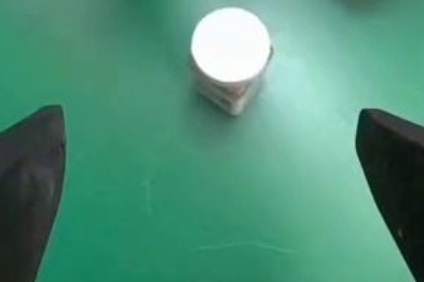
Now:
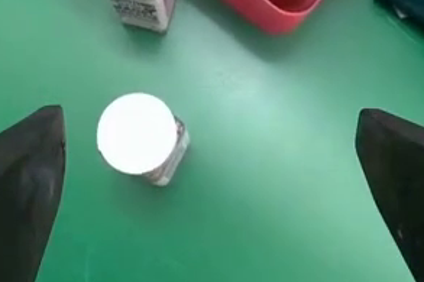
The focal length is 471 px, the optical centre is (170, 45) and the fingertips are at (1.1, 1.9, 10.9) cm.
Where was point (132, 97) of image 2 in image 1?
[229, 12]
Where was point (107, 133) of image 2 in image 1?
[203, 37]
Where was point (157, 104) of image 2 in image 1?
[256, 22]
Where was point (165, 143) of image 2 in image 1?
[256, 61]
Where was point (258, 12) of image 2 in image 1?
out of view
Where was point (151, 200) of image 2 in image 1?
[219, 127]
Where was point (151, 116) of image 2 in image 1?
[245, 29]
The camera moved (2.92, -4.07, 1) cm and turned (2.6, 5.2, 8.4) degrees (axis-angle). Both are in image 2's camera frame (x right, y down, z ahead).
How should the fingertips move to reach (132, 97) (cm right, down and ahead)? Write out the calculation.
Same point in image 1: (229, 12)
Lens distortion: small
Corrected for the turn = (229, 12) rotated by (-2.6, -5.2, -8.4) degrees = (182, 28)
Disparity in y = 28 - 97 = -69 px
Pixels from centre = 28 - 45 = -17 px
Depth = (focal length · move down - pixels from centre · move ahead) / disparity = (471 · (-4.07) - (-17) · 1) / (-69) = (-1916.97 - (-17)) / (-69) = -1899.97 / (-69) = 27.5 cm
Right of the camera = (x - centre x) · depth / focal length = (132 - 170) · 27.5 / 471 = -2.2 cm
Down from the camera = (y - centre y) · depth / focal length = (97 - 45) · 27.5 / 471 = 3.0 cm
From the fingertips = (right, down, depth) - fingertips = (-2.2, 3.0, 27.5) - (1.1, 1.9, 10.9) = (-3.3, 1.1, 16.6) cm
Between the fingers? no
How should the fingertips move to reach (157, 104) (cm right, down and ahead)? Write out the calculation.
Same point in image 1: (256, 22)
Lens distortion: small
Corrected for the turn = (256, 22) rotated by (-2.6, -5.2, -8.4) degrees = (210, 34)
Disparity in y = 34 - 104 = -70 px
Pixels from centre = 34 - 45 = -11 px
Depth = (focal length · move down - pixels from centre · move ahead) / disparity = (471 · (-4.07) - (-11) · 1) / (-70) = (-1916.97 - (-11)) / (-70) = -1905.97 / (-70) = 27.2 cm
Right of the camera = (x - centre x) · depth / focal length = (157 - 170) · 27.2 / 471 = -0.8 cm
Down from the camera = (y - centre y) · depth / focal length = (104 - 45) · 27.2 / 471 = 3.4 cm
From the fingertips = (right, down, depth) - fingertips = (-0.8, 3.4, 27.2) - (1.1, 1.9, 10.9) = (-1.9, 1.5, 16.3) cm
Between the fingers? no
